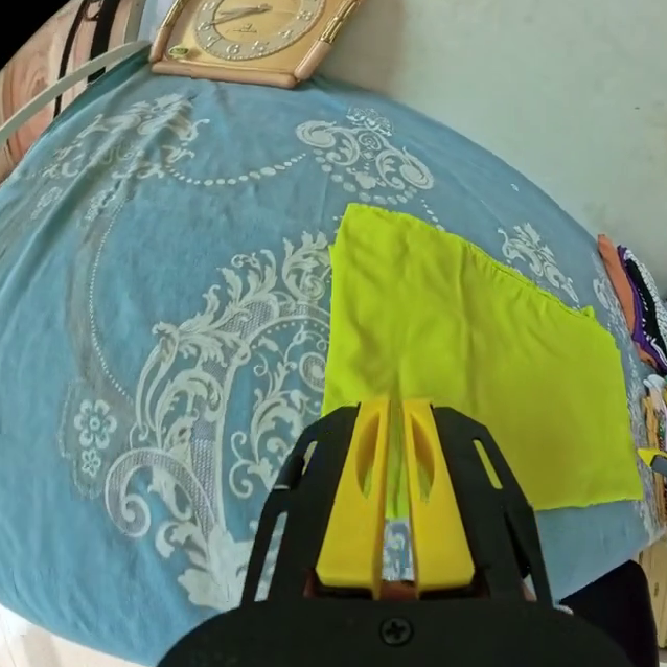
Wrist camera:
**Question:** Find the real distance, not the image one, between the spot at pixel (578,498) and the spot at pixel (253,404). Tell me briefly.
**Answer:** Close to 470 mm.

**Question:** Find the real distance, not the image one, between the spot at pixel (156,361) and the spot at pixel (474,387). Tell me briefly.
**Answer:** Close to 332 mm.

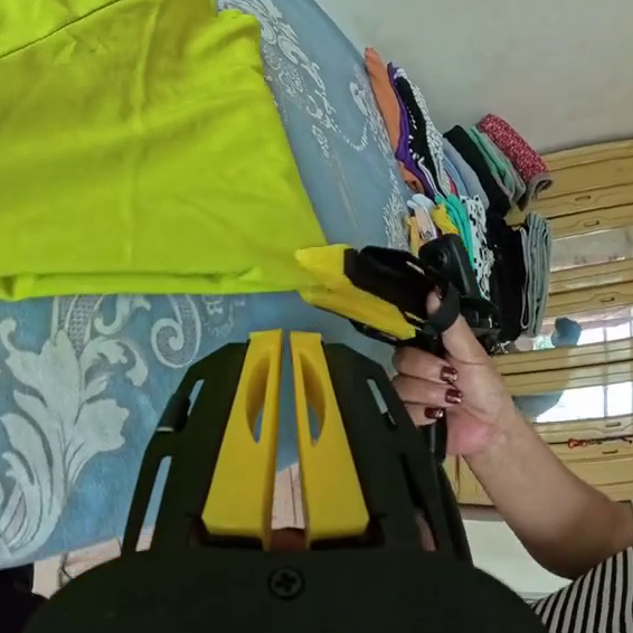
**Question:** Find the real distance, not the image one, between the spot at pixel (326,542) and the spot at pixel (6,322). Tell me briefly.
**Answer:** Close to 178 mm.

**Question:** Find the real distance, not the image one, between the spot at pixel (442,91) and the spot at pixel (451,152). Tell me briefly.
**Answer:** Close to 269 mm.

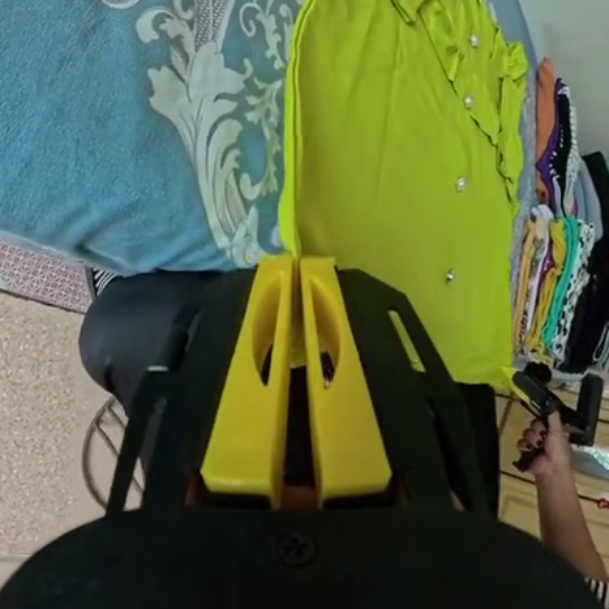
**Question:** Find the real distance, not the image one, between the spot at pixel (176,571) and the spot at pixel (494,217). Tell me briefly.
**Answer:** Close to 751 mm.

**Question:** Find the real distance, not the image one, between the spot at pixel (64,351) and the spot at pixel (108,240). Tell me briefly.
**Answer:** Close to 641 mm.

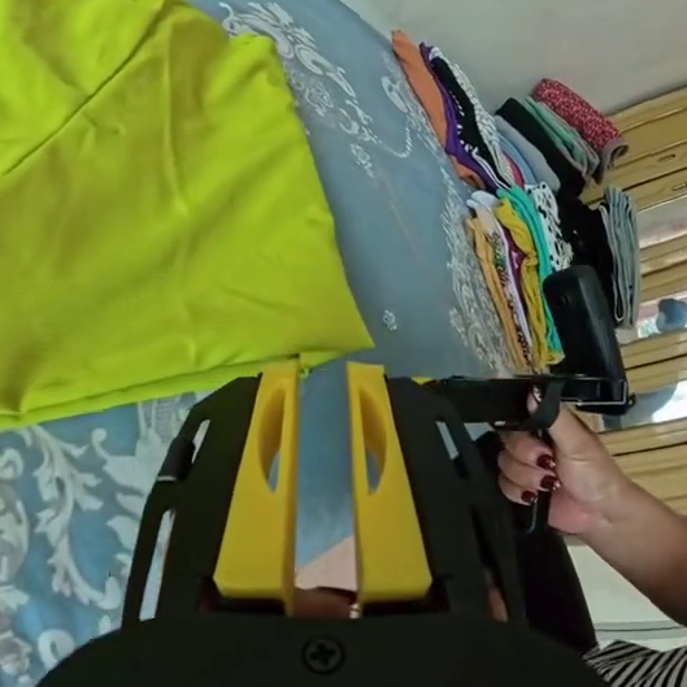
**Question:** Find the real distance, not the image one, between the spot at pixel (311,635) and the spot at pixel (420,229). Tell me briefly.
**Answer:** Close to 586 mm.

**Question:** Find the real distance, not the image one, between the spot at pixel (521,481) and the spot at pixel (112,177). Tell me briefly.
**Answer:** Close to 339 mm.

